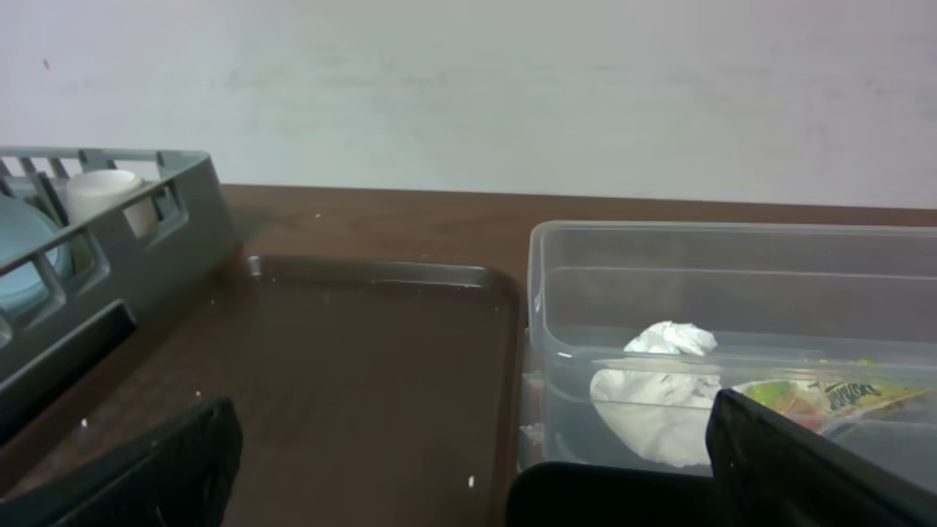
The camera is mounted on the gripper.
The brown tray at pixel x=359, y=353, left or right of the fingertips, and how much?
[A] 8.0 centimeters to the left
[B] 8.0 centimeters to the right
[A]

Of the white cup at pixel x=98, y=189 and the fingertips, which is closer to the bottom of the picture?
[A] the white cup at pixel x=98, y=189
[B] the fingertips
[B]

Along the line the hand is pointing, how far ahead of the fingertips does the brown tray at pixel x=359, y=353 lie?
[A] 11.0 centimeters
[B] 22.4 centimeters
[B]

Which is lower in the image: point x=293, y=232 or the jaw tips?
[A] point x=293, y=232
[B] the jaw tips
[B]

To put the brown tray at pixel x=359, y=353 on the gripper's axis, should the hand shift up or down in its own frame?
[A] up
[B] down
[B]

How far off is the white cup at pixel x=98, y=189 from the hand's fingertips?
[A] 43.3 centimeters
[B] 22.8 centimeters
[A]

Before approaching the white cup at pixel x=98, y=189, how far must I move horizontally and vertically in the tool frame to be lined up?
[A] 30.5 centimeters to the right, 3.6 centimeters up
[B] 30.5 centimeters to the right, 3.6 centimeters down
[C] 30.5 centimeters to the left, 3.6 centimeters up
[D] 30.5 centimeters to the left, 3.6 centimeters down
[D]

